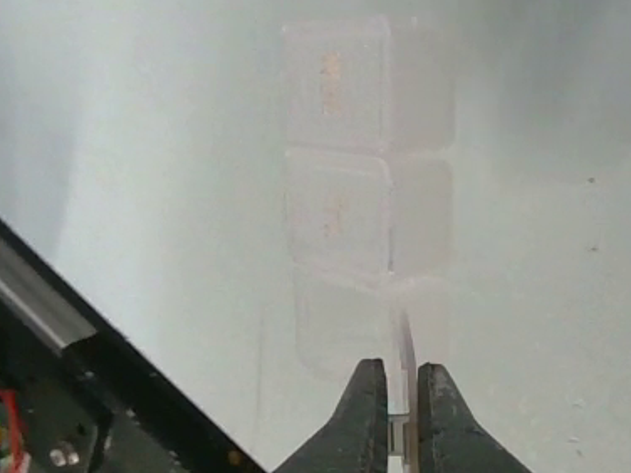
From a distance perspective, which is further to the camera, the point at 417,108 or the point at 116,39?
the point at 116,39

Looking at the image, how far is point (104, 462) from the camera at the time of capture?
37.7 centimetres

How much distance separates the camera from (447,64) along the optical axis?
21.3cm

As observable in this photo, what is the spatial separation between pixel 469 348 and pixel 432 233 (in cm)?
4.0

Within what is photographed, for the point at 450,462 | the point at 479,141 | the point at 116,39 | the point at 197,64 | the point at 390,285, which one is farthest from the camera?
the point at 116,39

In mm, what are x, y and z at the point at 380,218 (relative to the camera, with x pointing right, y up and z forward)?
(15, 4, 163)

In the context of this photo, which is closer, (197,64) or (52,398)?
(197,64)

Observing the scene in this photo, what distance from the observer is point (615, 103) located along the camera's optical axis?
185 millimetres

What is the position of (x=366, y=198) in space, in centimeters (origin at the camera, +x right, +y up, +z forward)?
(1.2, 0.8, 16.5)

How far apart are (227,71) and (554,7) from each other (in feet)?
0.398

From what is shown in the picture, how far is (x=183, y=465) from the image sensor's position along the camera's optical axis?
339mm

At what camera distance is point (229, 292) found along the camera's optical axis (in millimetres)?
296

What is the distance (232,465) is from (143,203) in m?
0.123

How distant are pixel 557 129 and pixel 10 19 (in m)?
0.250

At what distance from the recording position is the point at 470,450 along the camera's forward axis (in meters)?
0.092

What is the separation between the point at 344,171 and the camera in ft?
0.560

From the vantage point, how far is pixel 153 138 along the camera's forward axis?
0.984 ft

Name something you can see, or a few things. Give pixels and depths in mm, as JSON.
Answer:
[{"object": "pill box", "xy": [365, 198], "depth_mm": 166}]
